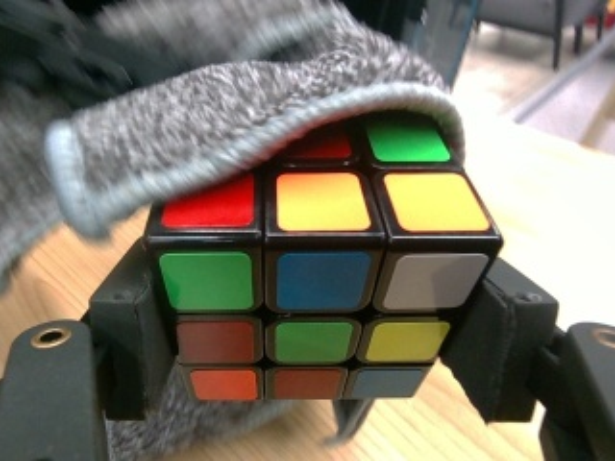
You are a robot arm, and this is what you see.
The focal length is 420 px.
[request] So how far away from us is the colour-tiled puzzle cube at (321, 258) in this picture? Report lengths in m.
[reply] 0.067
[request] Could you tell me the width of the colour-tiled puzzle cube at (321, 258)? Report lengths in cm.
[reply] 6.1
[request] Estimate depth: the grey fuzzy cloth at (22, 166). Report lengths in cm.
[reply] 11.6
